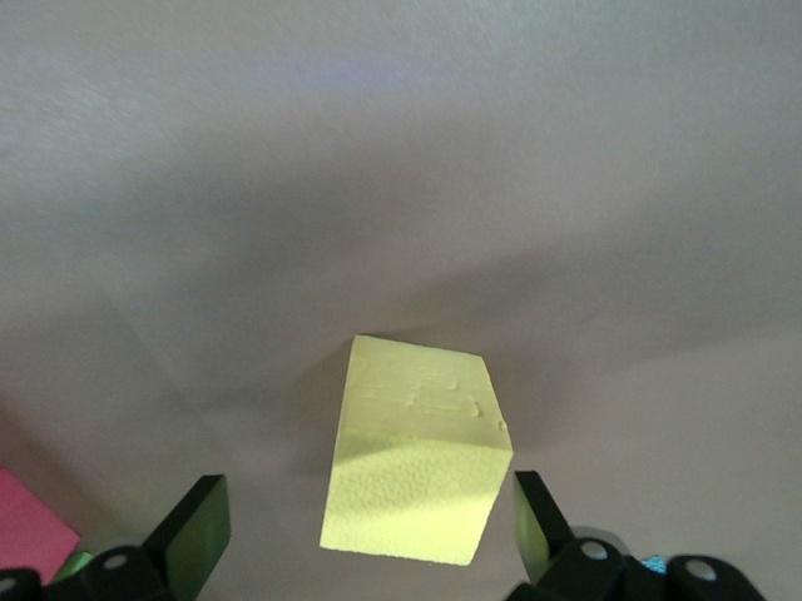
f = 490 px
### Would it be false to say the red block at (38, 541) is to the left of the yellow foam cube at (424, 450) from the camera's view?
no

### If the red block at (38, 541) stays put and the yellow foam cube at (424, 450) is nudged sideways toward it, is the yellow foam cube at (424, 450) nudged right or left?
left

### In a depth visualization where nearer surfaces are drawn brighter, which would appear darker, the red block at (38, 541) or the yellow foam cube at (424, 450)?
the red block

